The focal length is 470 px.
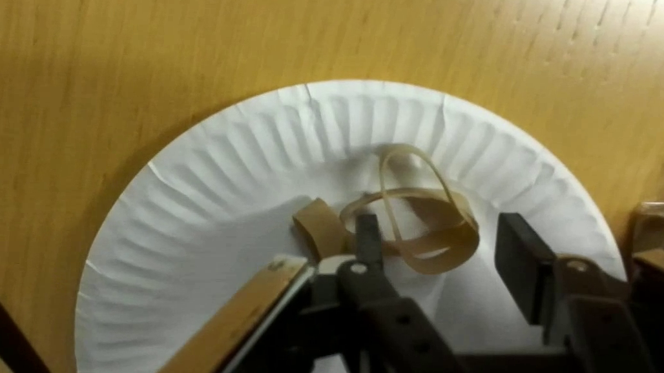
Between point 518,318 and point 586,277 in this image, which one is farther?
point 518,318

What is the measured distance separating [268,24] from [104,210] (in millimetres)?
98

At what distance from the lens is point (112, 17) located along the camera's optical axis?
0.176 metres

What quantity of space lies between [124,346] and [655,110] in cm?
23.6

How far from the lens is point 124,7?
0.175 metres

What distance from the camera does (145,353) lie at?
8.09 inches

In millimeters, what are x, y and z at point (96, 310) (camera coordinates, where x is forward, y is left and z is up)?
(195, 94, -50)

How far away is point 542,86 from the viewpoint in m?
0.179

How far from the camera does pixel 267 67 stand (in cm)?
17.9

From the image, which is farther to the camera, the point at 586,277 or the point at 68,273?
the point at 68,273

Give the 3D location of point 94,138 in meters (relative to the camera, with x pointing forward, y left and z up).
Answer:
(0.187, 0.090, 0.018)

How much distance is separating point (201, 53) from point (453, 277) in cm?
13.4

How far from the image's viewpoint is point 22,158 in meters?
0.190

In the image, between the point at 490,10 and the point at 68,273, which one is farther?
the point at 68,273

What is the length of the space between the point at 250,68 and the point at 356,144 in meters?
0.049

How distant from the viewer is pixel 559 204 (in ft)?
0.588

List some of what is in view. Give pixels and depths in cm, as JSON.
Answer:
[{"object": "short curled tan strip", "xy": [321, 227], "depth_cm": 18.3}, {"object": "white paper plate", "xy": [205, 299], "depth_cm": 20.3}]

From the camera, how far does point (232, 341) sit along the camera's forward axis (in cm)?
9.5
